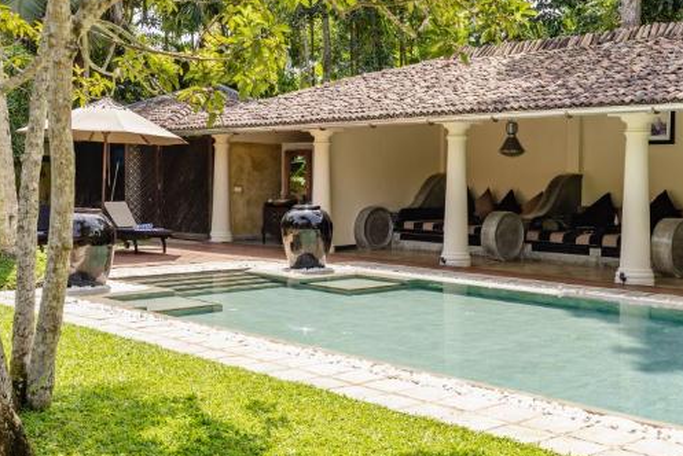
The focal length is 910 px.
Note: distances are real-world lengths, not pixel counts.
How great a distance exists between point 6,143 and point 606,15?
16.5 m

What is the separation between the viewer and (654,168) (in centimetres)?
1718

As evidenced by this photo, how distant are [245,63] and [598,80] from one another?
785 centimetres

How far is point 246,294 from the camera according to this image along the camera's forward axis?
12751mm

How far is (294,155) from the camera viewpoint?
71.9ft

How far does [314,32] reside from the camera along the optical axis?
1248 inches

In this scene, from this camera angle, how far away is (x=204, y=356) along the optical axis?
8188mm

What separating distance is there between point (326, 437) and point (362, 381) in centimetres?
172

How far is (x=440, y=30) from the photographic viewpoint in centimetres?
810

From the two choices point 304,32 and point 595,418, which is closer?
point 595,418

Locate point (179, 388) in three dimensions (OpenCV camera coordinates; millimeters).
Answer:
(-1225, 1209, 6947)

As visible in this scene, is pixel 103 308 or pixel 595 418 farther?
pixel 103 308

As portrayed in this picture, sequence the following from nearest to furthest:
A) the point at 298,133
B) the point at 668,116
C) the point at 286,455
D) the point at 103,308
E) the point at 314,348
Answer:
the point at 286,455
the point at 314,348
the point at 103,308
the point at 668,116
the point at 298,133

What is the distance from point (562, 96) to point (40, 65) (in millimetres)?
9390

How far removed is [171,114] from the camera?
862 inches

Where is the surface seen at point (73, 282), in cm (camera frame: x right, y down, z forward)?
(-372, 75, 1276)

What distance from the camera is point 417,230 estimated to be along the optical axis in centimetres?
1886

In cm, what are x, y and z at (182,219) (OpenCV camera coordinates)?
(-401, -23, 2304)

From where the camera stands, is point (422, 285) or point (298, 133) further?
point (298, 133)

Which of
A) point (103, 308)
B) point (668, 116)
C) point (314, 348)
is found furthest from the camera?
point (668, 116)

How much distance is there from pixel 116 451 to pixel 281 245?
15.0 meters

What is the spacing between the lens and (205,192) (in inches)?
880

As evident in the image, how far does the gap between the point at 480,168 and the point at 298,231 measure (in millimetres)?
6768
